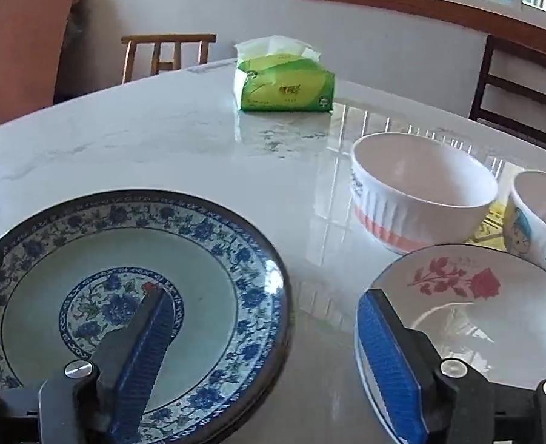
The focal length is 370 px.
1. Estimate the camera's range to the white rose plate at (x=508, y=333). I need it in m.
Roughly 0.209 meters
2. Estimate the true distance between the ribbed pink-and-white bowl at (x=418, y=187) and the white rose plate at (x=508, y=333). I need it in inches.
Roughly 5.8 inches
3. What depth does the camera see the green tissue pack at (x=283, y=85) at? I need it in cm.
Roughly 48.0 centimeters
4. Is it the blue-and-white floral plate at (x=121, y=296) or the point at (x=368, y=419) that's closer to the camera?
The point at (x=368, y=419)
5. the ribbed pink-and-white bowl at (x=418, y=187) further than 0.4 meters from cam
No
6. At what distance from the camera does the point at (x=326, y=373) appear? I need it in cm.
Roughly 18.9 centimeters
